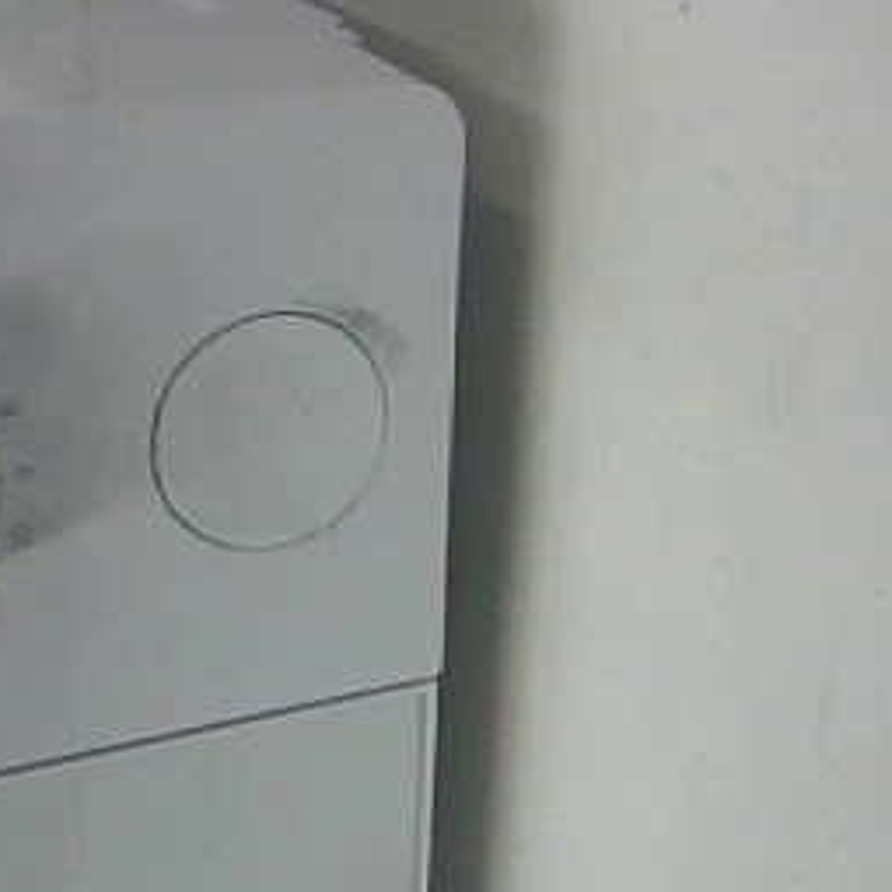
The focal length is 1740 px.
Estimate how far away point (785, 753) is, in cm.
21.4
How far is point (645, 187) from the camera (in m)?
0.225
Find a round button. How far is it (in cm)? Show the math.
Pixel: (267, 425)
Edges: (272, 313), (272, 547)
Size in pixels = 547 - 313 = 234 px
Physical size ~ 3.4 cm
Distance = focal length * physical size / size in pixels = 1740 * 3.4 / 234 = 25.3 cm
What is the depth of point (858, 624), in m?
0.197
